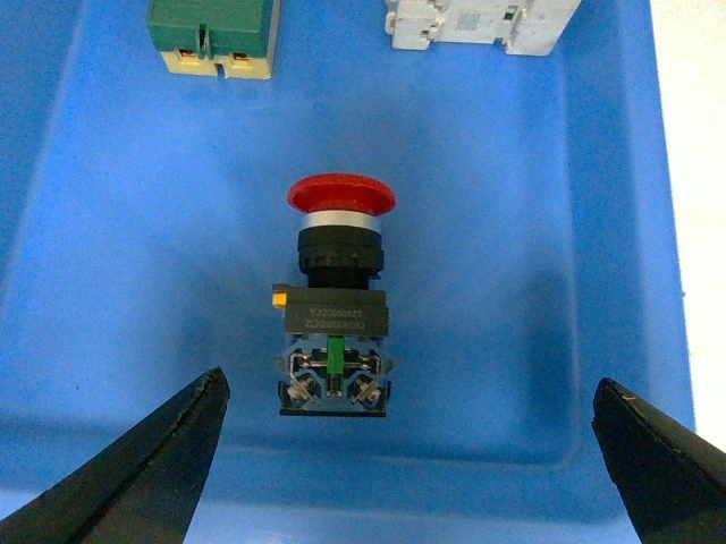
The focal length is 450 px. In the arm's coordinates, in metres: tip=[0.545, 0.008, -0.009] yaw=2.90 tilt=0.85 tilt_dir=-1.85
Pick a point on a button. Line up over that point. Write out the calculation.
Button: pixel (337, 307)
Where the gripper would land: (384, 388)
Gap right in the image ~ -0.014 m
Gap up in the image ~ 0.023 m
Image right, in the arm's axes = (cos(yaw), sin(yaw)) = (cos(2.90), sin(2.90)) = (-0.971, 0.239)
Image up, in the arm's axes = (-sin(yaw), cos(yaw)) = (-0.239, -0.971)
Move = gap right * image right + gap up * image up = -0.014 * (-0.971, 0.239) + 0.023 * (-0.239, -0.971) = (0.008, -0.026) m
Target = tip + move = (0.545, 0.008) + (0.008, -0.026) = (0.553, -0.018) m
Distance to move = sqrt(0.008**2 + (-0.026)**2) = 0.027 m
Lined up to begin with (within 0.02 m)? 0.027 >= 0.02, so no
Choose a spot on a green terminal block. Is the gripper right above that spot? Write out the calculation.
Green terminal block: pixel (213, 34)
Where the gripper would land: (384, 388)
Gap right in the image ~ -0.066 m
Gap up in the image ~ 0.128 m
Image right, in the arm's axes = (cos(yaw), sin(yaw)) = (cos(2.90), sin(2.90)) = (-0.971, 0.239)
Image up, in the arm's axes = (-sin(yaw), cos(yaw)) = (-0.239, -0.971)
Move = gap right * image right + gap up * image up = -0.066 * (-0.971, 0.239) + 0.128 * (-0.239, -0.971) = (0.033, -0.140) m
Target = tip + move = (0.545, 0.008) + (0.033, -0.140) = (0.578, -0.132) m
Distance to move = sqrt(0.033**2 + (-0.140)**2) = 0.144 m
Lined up (within 0.02 m)? 0.144 >= 0.02, so no
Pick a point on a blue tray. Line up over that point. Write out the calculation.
Blue tray: pixel (115, 285)
Where the gripper would land: (384, 388)
Gap right in the image ~ -0.099 m
Gap up in the image ~ 0.038 m
Image right, in the arm's axes = (cos(yaw), sin(yaw)) = (cos(2.90), sin(2.90)) = (-0.971, 0.239)
Image up, in the arm's axes = (-sin(yaw), cos(yaw)) = (-0.239, -0.971)
Move = gap right * image right + gap up * image up = -0.099 * (-0.971, 0.239) + 0.038 * (-0.239, -0.971) = (0.087, -0.061) m
Target = tip + move = (0.545, 0.008) + (0.087, -0.061) = (0.632, -0.053) m
Distance to move = sqrt(0.087**2 + (-0.061)**2) = 0.106 m
Lined up to begin with (within 0.02 m)? 0.106 >= 0.02, so no
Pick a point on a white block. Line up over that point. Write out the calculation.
White block: pixel (482, 23)
Where the gripper would land: (384, 388)
Gap right in the image ~ 0.043 m
Gap up in the image ~ 0.155 m
Image right, in the arm's axes = (cos(yaw), sin(yaw)) = (cos(2.90), sin(2.90)) = (-0.971, 0.239)
Image up, in the arm's axes = (-sin(yaw), cos(yaw)) = (-0.239, -0.971)
Move = gap right * image right + gap up * image up = 0.043 * (-0.971, 0.239) + 0.155 * (-0.239, -0.971) = (-0.079, -0.140) m
Target = tip + move = (0.545, 0.008) + (-0.079, -0.140) = (0.466, -0.132) m
Distance to move = sqrt((-0.079)**2 + (-0.140)**2) = 0.161 m
Lined up to begin with (within 0.02 m)? 0.161 >= 0.02, so no
